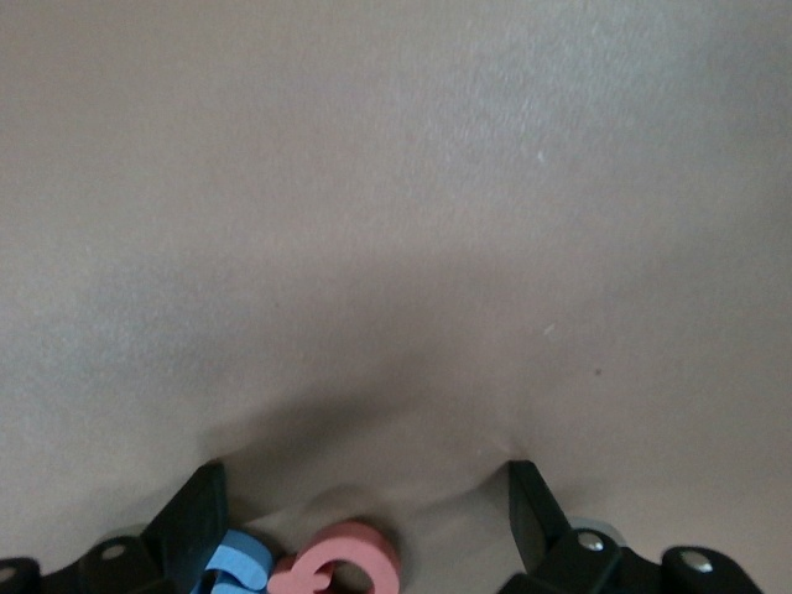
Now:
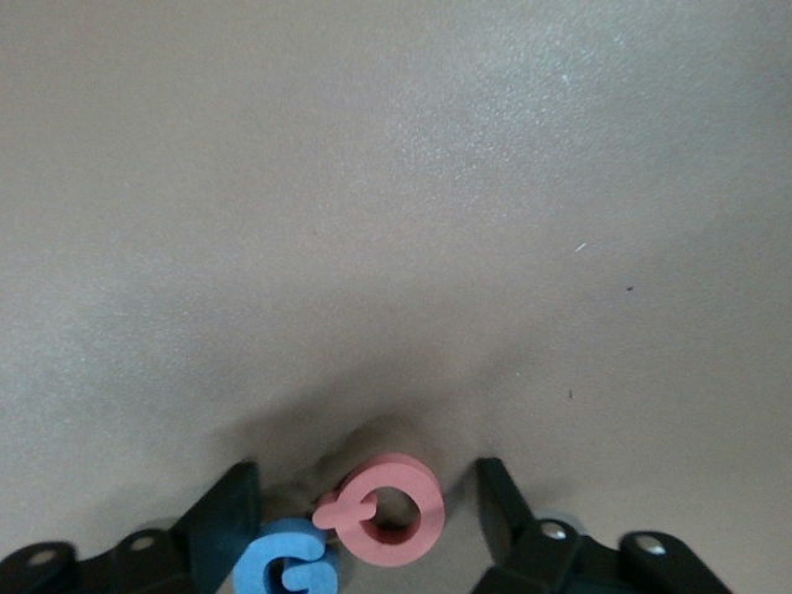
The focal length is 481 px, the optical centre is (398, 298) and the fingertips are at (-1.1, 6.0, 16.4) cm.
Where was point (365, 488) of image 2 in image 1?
[320, 559]
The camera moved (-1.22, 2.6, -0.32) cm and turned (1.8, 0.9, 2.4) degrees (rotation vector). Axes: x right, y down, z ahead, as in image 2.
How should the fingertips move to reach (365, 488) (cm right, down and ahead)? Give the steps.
Same point in image 1: (320, 559)
Lens distortion: small
With the camera's turn undone = (320, 559) rotated by (-1.8, -0.9, -2.4) degrees = (322, 583)
Parallax in y = 583 - 488 = 95 px
Pixels from centre = 583 - 298 = 285 px
Depth = (focal length * move down - pixels from centre * move ahead) / parallax = (481 * 2.6 - 285 * (-0.32)) / 95 = (1250.6 - (-91.2)) / 95 = 1341.8 / 95 = 14.1 cm
Right of the camera = (x - centre x) * depth / focal length = (365 - 398) * 14.1 / 481 = -1.0 cm
Down from the camera = (y - centre y) * depth / focal length = (488 - 298) * 14.1 / 481 = 5.6 cm
Offset = (right, down, depth) - fingertips = (-1.0, 5.6, 14.1) - (-1.1, 6.0, 16.4) = (0.1, -0.4, -2.3) cm
Between the fingers? yes
